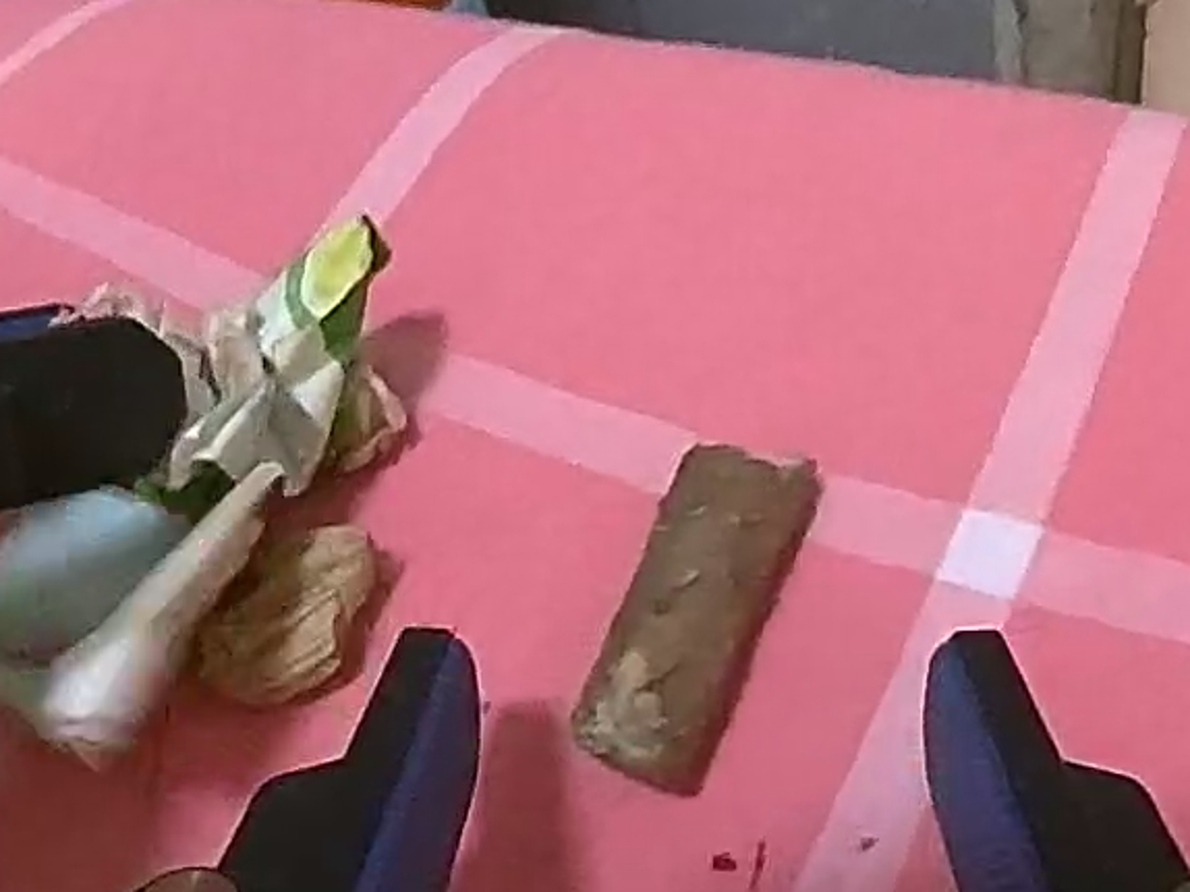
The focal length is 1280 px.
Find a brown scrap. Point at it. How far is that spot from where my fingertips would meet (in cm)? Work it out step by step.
Where the fingertips would meet: pixel (695, 679), depth ≈ 12.9 cm
Brown scrap: pixel (724, 534), depth ≈ 12.9 cm
Forward = object depth - fingertip depth = 12.9 - 12.9 = 0.0 cm
Right of the fingertips ≈ 0.3 cm
Down from the fingertips ≈ -1.5 cm
Straight-line distance = sqrt(forward^2 + right^2 + down^2) = sqrt(0.0^2 + 0.3^2 + (-1.5)^2) = 1.5 cm
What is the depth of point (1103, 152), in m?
0.163
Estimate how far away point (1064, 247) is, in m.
0.154
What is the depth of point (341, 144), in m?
0.191
